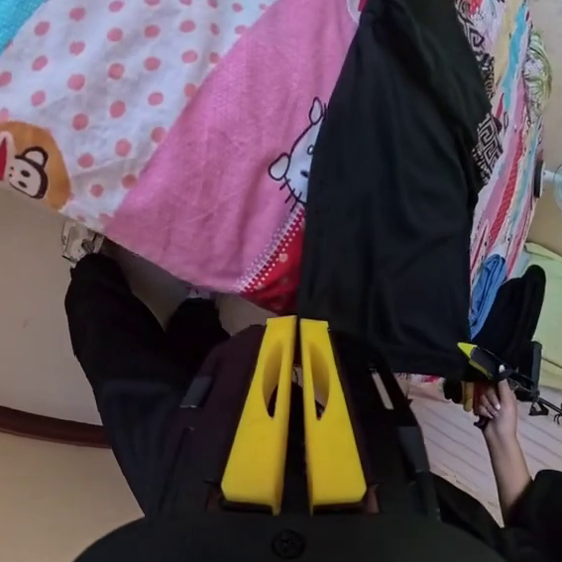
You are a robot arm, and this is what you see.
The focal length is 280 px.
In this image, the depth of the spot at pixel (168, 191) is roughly 14.0 cm.
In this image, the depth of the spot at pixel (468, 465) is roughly 167.4 cm.
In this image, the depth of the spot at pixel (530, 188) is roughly 92.9 cm.
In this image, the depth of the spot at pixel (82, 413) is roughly 62.1 cm.
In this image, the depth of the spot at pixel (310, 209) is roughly 18.5 cm.
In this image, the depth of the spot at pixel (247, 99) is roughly 14.1 cm.
